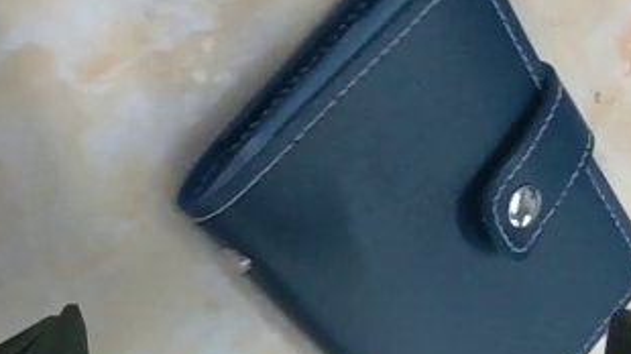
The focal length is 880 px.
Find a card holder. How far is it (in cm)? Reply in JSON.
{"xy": [399, 188], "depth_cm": 18.0}
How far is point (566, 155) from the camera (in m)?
0.20
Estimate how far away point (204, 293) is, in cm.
18.1
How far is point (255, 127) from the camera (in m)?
0.17
